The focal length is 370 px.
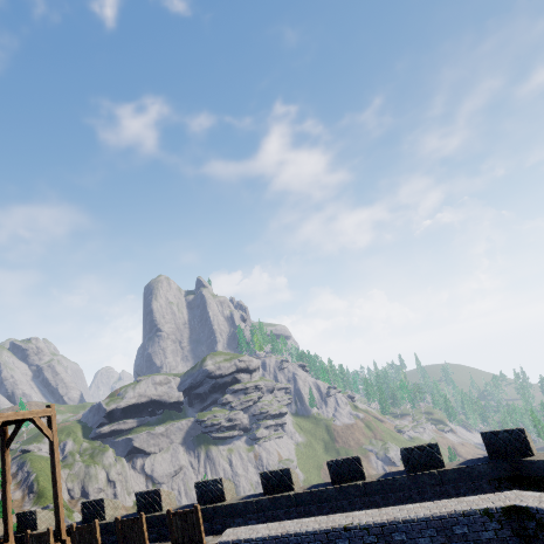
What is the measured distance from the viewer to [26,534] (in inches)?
482

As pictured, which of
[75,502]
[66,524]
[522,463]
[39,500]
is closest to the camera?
[522,463]

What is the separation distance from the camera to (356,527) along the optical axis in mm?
10010

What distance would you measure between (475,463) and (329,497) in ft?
17.6

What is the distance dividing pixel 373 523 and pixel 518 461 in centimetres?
644

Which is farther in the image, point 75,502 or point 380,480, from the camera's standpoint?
point 75,502

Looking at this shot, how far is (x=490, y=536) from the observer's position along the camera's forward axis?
9.39m

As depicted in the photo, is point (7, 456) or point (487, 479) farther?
point (7, 456)

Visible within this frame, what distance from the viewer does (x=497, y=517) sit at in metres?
9.48

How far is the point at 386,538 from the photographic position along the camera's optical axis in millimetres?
9797

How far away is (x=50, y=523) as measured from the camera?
55.2 ft

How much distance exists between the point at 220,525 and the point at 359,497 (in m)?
5.75

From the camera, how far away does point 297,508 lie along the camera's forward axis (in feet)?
46.0

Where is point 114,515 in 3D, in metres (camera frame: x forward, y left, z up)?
(16.09, 7.54, -11.59)

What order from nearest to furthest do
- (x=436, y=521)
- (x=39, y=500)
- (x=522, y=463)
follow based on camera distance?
(x=436, y=521) < (x=522, y=463) < (x=39, y=500)

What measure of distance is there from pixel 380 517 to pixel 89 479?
82.3 m

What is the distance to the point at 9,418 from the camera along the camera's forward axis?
14.2 metres

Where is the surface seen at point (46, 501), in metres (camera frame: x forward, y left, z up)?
(57.17, 38.79, -39.39)

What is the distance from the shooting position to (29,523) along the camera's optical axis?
16224 millimetres

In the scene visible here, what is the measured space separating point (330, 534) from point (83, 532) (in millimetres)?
8722

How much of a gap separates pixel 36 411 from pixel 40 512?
5.71m

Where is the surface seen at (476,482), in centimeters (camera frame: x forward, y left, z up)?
(1330, -712, -751)
